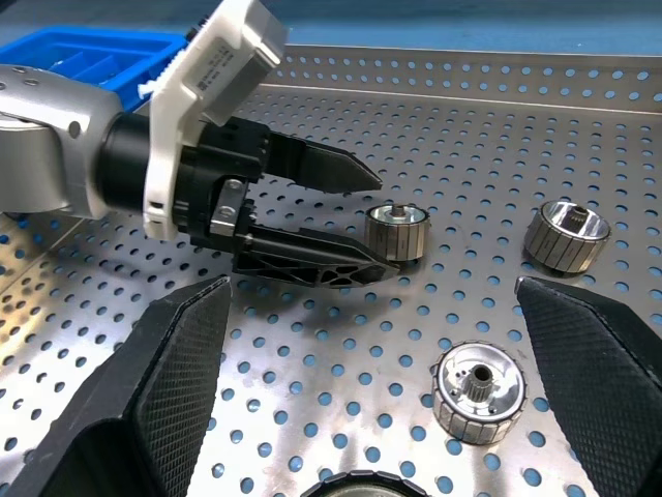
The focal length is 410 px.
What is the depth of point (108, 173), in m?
0.174
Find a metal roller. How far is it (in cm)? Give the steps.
Location: (566, 237)
Edge pixels: (550, 268), (581, 206)
Apparent size = sqrt((581 - 550)^2 + (268 - 206)^2) = 69 px
Real size ≈ 3.6 cm
Distance from the camera = focal length * real size / apparent size = 410 * 3.6 / 69 = 21.4 cm
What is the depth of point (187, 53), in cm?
14.4
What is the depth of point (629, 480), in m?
0.063
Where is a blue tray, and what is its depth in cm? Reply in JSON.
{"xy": [95, 61], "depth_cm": 45.8}
